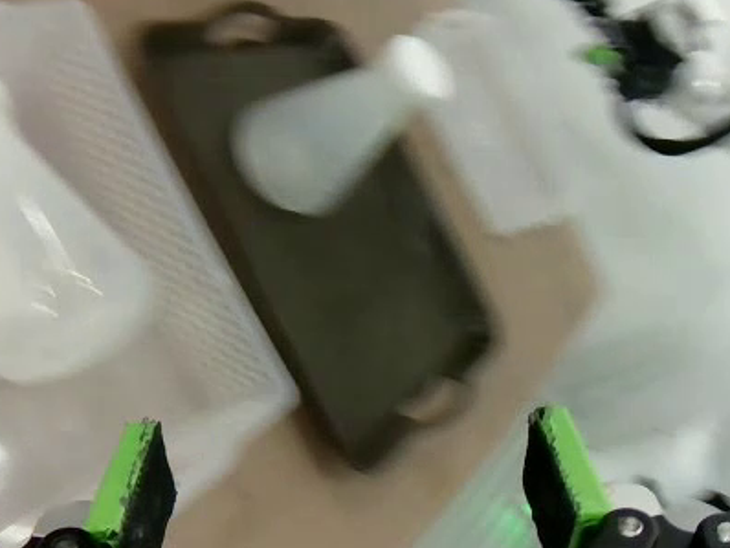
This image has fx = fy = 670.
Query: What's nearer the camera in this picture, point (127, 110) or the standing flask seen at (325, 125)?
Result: Closer: point (127, 110)
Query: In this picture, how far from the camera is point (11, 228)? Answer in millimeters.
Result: Maybe 306 mm.
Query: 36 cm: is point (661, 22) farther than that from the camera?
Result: Yes
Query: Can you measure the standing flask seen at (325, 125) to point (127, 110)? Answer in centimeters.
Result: Estimated: 17 cm.
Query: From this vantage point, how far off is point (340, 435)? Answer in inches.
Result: The depth is 19 in.
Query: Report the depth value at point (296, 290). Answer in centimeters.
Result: Point (296, 290) sits about 54 cm away.
